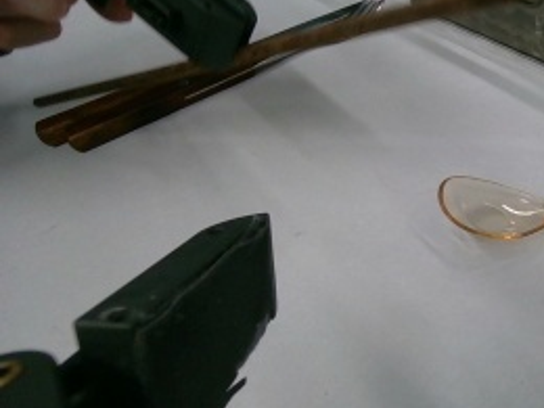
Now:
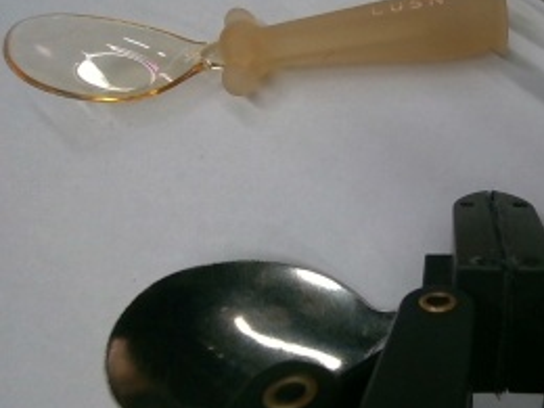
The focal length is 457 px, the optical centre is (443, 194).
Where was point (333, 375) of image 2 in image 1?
on the gripper
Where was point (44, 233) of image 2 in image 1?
[442, 334]
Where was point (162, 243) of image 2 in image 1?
[539, 354]
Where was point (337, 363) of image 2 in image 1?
out of view
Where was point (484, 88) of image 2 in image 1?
out of view
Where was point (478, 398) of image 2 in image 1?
out of view
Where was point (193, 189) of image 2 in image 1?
out of view
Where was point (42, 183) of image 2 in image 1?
[435, 294]
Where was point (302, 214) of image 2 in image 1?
out of view
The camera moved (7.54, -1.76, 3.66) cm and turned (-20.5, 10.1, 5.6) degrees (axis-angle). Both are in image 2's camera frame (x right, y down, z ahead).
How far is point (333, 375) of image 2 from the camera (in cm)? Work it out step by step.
Match in image 1: it moves with the camera, so can't triangulate
Estimated depth: about 5.6 cm
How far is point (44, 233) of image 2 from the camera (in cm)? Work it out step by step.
Match in image 1: (442, 334)
Lens distortion: small
With the camera's turn undone = (442, 334) rotated by (20.5, -10.1, -5.6) degrees = (367, 170)
Parallax in x = 367 - 44 = 323 px
Pixels from centre = 367 - 443 = -76 px
Depth = (focal length * move right - pixels from centre * move ahead) / parallax = (457 * 7.54 - (-76) * 3.66) / 323 = (3445.78 - (-278.16)) / 323 = 3723.94 / 323 = 11.5 cm
